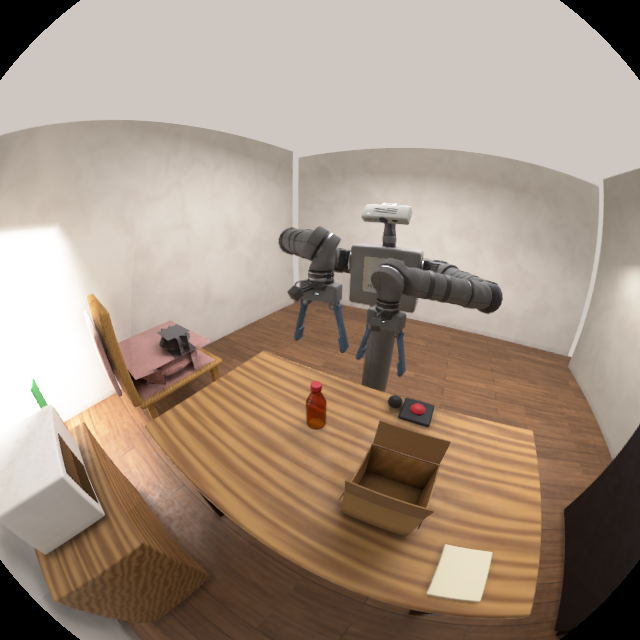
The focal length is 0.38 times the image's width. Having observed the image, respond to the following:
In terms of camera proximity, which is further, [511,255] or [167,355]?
[511,255]

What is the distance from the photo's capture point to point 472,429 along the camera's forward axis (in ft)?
2.218

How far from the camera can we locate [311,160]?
11.614ft

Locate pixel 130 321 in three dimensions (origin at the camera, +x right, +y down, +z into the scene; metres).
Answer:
(-1.868, 0.015, 1.866)

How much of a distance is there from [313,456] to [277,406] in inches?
10.12

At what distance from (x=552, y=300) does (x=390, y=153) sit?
10.593 feet

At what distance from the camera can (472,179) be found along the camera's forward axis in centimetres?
244.2

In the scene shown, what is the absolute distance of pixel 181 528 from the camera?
822mm

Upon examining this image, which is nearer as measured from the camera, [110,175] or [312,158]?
[110,175]

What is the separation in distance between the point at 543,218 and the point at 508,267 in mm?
931

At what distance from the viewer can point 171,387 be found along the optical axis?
1467mm

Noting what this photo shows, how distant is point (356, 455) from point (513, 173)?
12.292 feet

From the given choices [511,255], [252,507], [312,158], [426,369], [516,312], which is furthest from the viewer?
[312,158]

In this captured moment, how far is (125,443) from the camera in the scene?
1.271 m

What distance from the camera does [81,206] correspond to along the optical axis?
115.2 centimetres

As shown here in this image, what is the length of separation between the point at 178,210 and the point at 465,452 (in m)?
2.900

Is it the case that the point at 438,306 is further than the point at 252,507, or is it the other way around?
the point at 438,306

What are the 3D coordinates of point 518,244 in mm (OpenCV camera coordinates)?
(2721, -1035, 2402)

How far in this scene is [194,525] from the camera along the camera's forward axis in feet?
2.834

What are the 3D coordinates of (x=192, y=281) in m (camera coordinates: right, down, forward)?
(-1.443, -0.436, 2.445)

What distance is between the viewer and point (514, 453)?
53.5cm

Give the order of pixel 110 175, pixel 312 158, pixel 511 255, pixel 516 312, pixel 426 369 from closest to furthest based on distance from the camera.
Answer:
pixel 110 175, pixel 426 369, pixel 511 255, pixel 516 312, pixel 312 158

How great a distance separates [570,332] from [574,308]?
1.245ft
